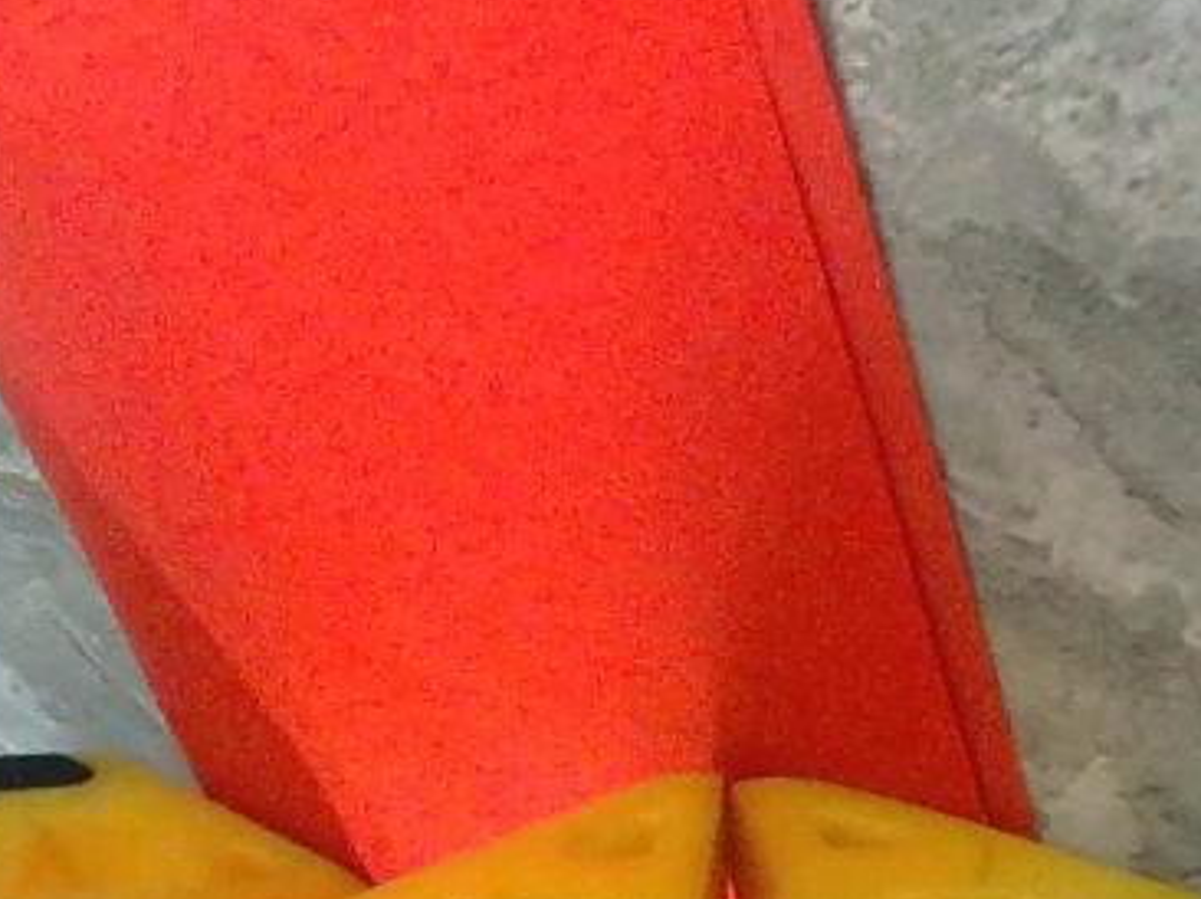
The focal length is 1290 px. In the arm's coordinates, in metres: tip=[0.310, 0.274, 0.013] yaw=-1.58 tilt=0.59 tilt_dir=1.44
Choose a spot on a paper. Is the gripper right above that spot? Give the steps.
Paper: pixel (346, 146)
Going straight down, the gripper lands at: (757, 827)
Error right in the picture ~ -0.029 m
Error up in the picture ~ 0.049 m
Picture right, in the arm's axes = (cos(yaw), sin(yaw)) = (cos(-1.58), sin(-1.58)) = (-0.009, -1.000)
Picture up, in the arm's axes = (-sin(yaw), cos(yaw)) = (1.000, -0.009)
Move = error right * picture right + error up * picture up = -0.029 * (-0.009, -1.000) + 0.049 * (1.000, -0.009) = (0.049, 0.029) m
New position = tip + move = (0.310, 0.274) + (0.049, 0.029) = (0.359, 0.303) m
Distance to move = sqrt(0.049**2 + 0.029**2) = 0.057 m
Lined up (within 0.02 m)? 0.057 >= 0.02, so no
